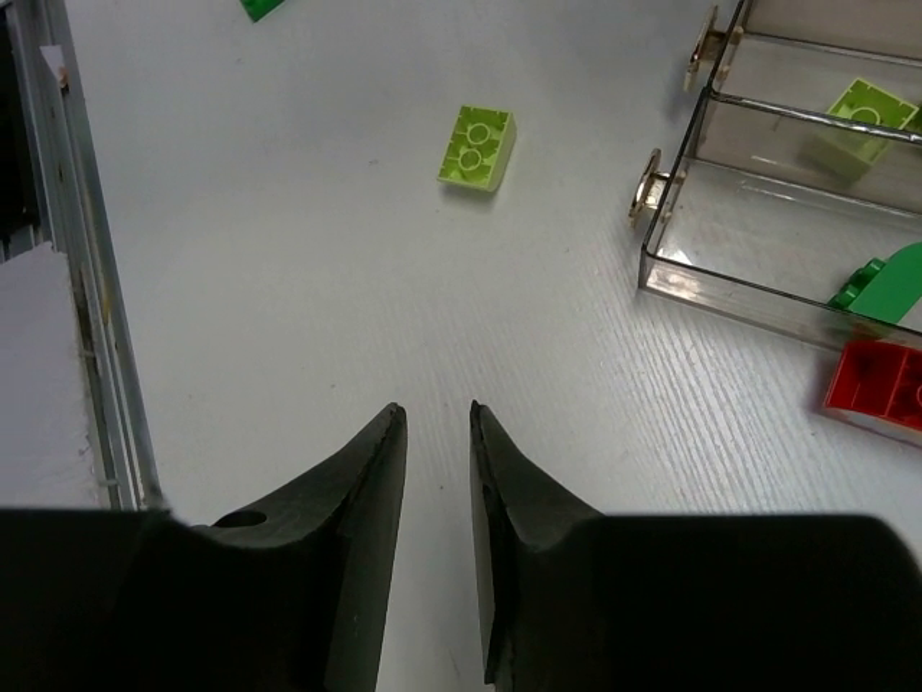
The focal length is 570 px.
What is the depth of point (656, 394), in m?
0.29
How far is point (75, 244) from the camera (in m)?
0.42
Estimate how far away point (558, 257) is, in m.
0.32
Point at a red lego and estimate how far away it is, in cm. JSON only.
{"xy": [875, 392], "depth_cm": 23.7}
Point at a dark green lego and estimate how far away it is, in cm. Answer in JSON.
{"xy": [882, 291], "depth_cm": 24.4}
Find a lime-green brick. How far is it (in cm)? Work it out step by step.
Position in the image: (481, 140)
Edge pixels: (466, 187), (492, 110)
Apparent size = sqrt((492 - 466)**2 + (187 - 110)**2) = 81 px
Actual size ~ 4.8 cm
Distance = focal length * actual size / apparent size = 570 * 4.8 / 81 = 33.8 cm
